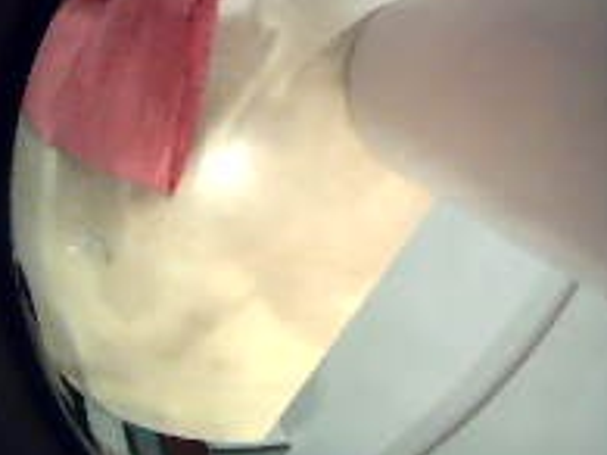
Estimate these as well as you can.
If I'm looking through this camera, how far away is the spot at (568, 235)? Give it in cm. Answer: 3.8 cm.
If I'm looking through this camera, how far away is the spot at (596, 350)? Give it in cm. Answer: 19.4 cm.
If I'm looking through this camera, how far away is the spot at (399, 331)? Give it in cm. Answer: 67.2 cm.
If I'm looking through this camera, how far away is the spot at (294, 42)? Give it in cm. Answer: 13.7 cm.
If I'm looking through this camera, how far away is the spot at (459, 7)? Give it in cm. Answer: 5.1 cm.
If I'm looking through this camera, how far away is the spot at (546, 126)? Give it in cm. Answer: 3.3 cm.
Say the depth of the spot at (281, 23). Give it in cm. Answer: 12.9 cm.
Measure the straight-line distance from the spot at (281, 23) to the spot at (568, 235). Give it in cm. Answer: 19.2 cm.
